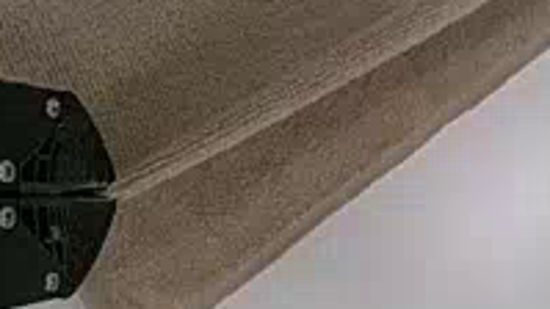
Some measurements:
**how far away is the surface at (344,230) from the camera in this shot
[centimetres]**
31.2 cm

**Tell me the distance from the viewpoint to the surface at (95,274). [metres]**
0.260 m

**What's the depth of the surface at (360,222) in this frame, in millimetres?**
315 mm

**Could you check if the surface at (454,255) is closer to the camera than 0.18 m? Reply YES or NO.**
NO

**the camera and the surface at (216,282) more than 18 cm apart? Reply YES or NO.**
YES

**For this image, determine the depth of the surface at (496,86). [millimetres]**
334 mm

